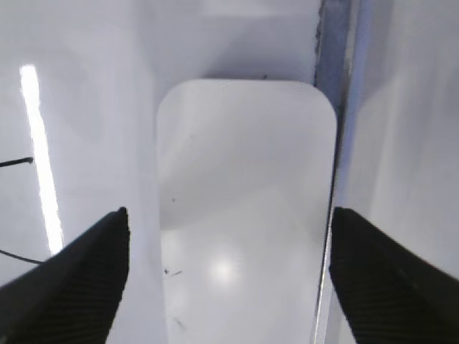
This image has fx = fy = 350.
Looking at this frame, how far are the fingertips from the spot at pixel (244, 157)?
27 millimetres
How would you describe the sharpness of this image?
The image is rather soft and lacks fine detail.
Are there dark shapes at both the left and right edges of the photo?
Yes, there are.
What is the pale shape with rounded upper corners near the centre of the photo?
It appears to be a flat, pale, rounded rectangular object or panel, though its exact identity is unclear.
